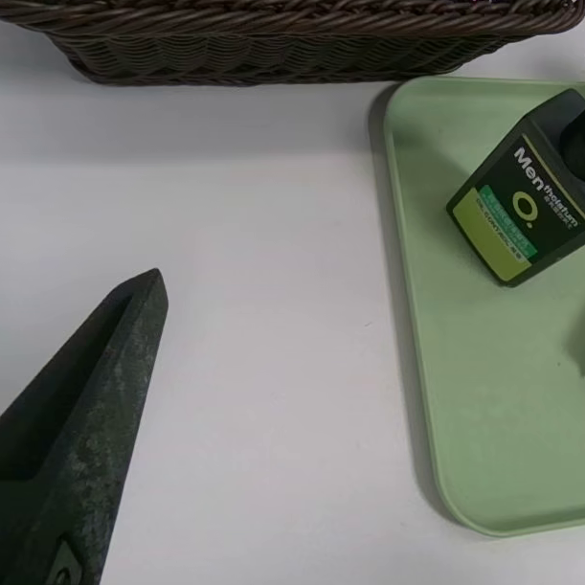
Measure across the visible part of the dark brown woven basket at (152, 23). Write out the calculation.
Real size ≈ 25.3 cm
Edge pixels: (16, 23), (575, 23)
Size in pixels = 575 - 16 = 559 px
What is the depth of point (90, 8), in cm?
24.6
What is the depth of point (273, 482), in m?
0.30
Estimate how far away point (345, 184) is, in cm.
36.0
